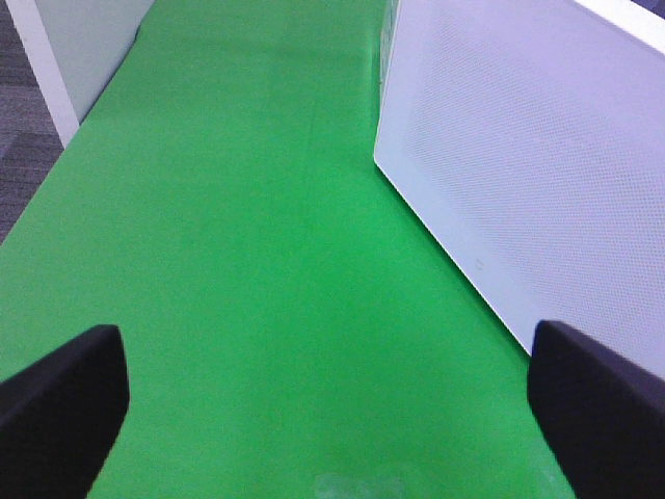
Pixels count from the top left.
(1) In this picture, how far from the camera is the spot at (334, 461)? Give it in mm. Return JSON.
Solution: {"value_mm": 350}
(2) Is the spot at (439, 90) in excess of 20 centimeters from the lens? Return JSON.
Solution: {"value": true}
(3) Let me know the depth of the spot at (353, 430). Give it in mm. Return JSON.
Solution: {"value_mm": 363}
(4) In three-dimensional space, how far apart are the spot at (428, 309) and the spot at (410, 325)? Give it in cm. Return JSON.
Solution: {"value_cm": 2}
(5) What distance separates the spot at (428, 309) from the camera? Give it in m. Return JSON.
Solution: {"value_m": 0.43}
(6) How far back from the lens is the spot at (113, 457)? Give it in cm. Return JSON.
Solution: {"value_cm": 35}
